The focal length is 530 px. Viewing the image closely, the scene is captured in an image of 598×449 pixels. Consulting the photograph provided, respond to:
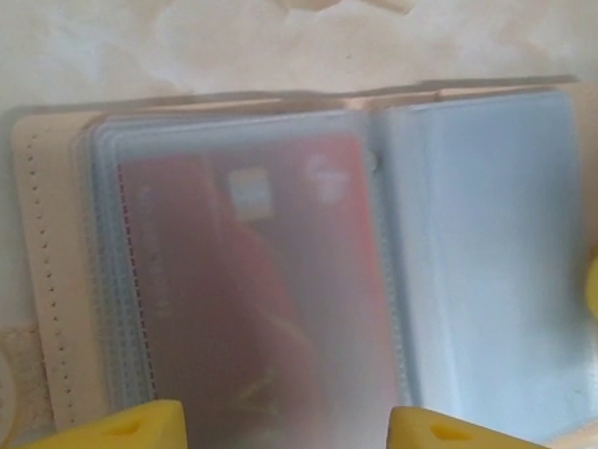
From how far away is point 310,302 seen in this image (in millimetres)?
119

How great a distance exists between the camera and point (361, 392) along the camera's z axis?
123 mm

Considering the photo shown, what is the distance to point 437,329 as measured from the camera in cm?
13.1

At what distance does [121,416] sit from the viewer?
0.08 metres

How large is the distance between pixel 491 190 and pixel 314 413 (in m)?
0.07

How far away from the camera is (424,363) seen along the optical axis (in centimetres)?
13.0

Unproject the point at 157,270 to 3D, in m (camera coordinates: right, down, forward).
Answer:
(-0.029, 0.009, 0.108)

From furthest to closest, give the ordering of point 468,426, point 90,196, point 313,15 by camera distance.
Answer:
point 313,15
point 90,196
point 468,426

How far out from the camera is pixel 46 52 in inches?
4.30

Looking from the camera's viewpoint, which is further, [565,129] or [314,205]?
[565,129]

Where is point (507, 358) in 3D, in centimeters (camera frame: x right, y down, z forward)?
(5.5, 3.6, 14.0)

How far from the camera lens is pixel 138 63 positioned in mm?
116

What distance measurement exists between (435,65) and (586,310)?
3.25 inches

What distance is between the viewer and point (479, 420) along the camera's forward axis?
0.14 meters

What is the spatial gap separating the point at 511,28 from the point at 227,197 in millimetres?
103

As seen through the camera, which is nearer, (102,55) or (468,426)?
(468,426)
